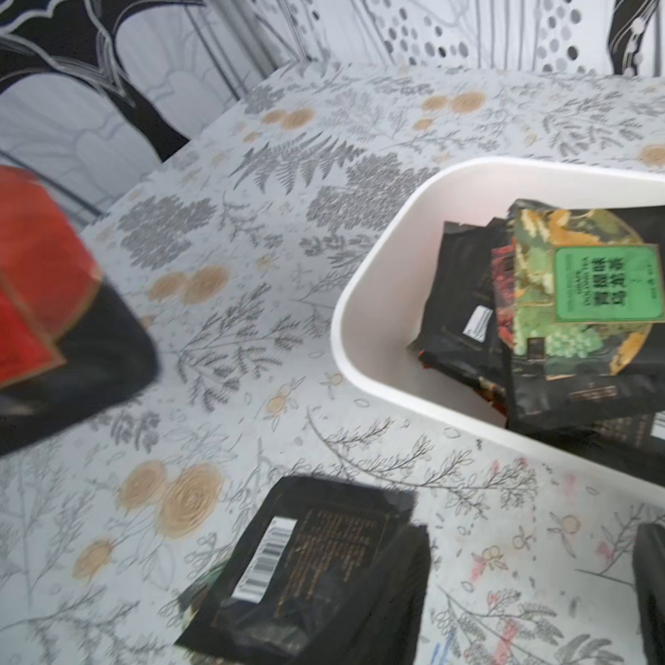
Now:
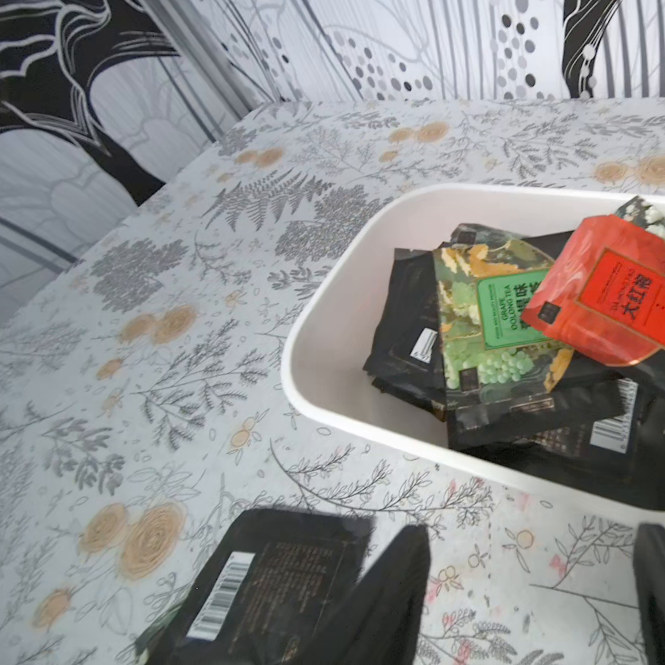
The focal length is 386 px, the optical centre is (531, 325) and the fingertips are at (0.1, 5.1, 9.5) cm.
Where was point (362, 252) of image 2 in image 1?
[410, 221]
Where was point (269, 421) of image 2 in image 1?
[305, 389]
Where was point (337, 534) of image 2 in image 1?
[379, 507]
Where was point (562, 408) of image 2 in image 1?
[624, 396]
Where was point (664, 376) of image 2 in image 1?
out of view
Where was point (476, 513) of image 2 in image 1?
[520, 495]
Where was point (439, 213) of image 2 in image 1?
[488, 187]
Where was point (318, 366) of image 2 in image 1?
[364, 335]
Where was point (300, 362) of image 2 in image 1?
[349, 328]
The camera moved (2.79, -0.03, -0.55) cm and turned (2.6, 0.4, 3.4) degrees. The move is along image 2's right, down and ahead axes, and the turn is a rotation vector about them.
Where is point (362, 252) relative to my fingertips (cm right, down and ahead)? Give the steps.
Match in image 1: (410, 221)
Lens distortion: small
With the camera's turn undone = (410, 221) rotated by (-2.6, -0.4, -3.4) degrees = (403, 247)
Parallax in x = 403 − 362 = 41 px
Pixels from centre = 403 − 531 = -128 px
Depth = (focal length × move right − pixels from centre × move ahead) / parallax = (386 × 2.79 − (-128) × (-0.55)) / 41 = (1076.94 − 70.4) / 41 = 1006.54 / 41 = 24.5 cm
Right of the camera ≈ -10.8 cm
Down from the camera ≈ -4.3 cm
From the fingertips = (right, down, depth) − fingertips = (-10.8, -4.3, 24.5) − (0.1, 5.1, 9.5) = (-10.9, -9.4, 15.0) cm
Between the fingers? no
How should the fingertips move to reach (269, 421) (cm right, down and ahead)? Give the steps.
Match in image 1: (305, 389)
Lens distortion: small
With the camera's turn undone = (305, 389) rotated by (-2.6, -0.4, -3.4) degrees = (304, 421)
Parallax in x = 304 − 269 = 35 px
Pixels from centre = 304 − 531 = -227 px
Depth = (focal length × move right − pixels from centre × move ahead) / parallax = (386 × 2.79 − (-227) × (-0.55)) / 35 = (1076.94 − 124.85) / 35 = 952.09 / 35 = 27.2 cm
Right of the camera ≈ -18.5 cm
Down from the camera ≈ 6.3 cm
From the fingertips = (right, down, depth) − fingertips = (-18.5, 6.3, 27.2) − (0.1, 5.1, 9.5) = (-18.6, 1.2, 17.7) cm
Between the fingers? no
